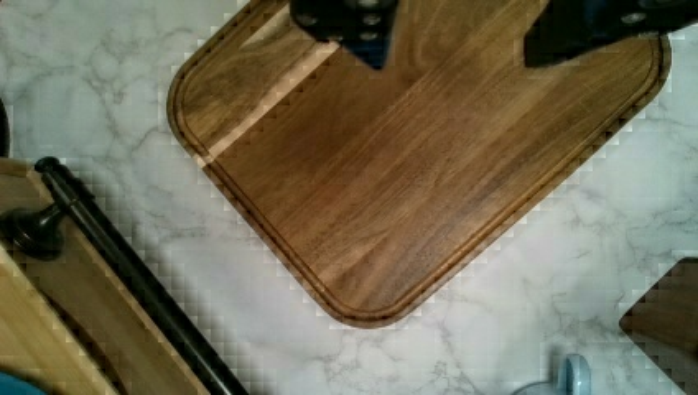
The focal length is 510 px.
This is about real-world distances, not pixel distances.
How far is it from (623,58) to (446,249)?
22.8 cm

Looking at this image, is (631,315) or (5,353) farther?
(631,315)

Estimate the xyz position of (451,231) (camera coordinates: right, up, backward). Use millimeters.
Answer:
(83, -34, -444)

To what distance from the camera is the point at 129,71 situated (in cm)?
49.0

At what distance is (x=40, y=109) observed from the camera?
497 mm

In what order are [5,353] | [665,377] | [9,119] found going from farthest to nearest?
[9,119] → [665,377] → [5,353]

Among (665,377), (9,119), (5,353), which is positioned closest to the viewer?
(5,353)

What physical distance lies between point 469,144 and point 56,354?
0.356 meters

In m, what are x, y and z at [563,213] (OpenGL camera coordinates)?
(0.184, -0.019, -0.452)

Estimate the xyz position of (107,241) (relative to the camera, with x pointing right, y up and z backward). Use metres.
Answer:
(-0.190, -0.038, -0.390)

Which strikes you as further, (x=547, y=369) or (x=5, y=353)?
(x=547, y=369)

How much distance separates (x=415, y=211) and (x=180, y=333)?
0.215 metres

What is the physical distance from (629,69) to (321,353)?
370 millimetres

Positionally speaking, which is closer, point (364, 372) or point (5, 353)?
point (5, 353)

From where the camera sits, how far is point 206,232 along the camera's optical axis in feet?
1.560

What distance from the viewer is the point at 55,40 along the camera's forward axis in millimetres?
500

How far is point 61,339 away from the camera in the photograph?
0.346m

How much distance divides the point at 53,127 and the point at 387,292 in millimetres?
358

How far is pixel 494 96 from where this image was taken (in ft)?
1.485

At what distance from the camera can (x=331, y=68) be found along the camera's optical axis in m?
0.465

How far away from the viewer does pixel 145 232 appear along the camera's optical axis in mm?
481

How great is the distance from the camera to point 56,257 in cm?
40.7

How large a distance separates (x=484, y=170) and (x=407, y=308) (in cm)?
13.9
